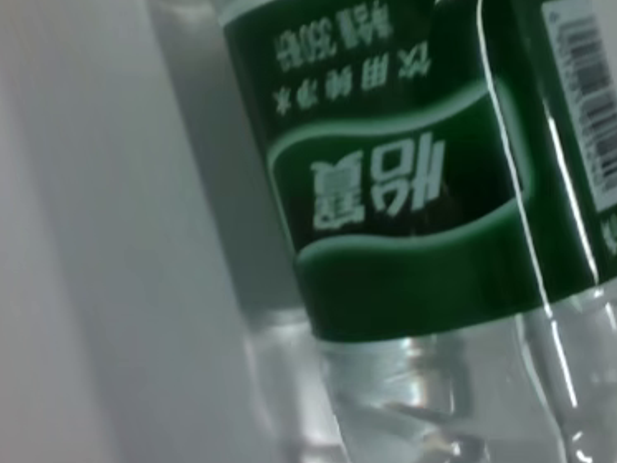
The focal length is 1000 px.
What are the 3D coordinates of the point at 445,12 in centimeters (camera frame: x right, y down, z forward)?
(2.0, -3.1, 14.3)

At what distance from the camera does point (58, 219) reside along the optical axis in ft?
0.571

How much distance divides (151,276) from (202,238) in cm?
1.2

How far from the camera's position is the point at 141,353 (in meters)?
0.180

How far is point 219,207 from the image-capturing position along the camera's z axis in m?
0.187

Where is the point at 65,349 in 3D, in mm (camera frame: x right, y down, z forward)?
(-42, 20, 174)

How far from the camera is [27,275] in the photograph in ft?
0.564

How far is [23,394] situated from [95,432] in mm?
14

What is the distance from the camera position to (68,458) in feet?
0.571

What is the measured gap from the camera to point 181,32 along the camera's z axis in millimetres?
185

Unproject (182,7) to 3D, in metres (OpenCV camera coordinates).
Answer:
(-0.023, -0.042, 0.185)

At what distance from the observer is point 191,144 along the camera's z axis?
185 mm

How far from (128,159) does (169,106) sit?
1.3 cm

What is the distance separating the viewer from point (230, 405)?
18.7cm

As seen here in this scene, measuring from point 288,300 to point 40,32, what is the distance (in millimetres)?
67

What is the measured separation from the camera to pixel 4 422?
17.0 cm

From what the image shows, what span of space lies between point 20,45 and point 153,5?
2.5 centimetres
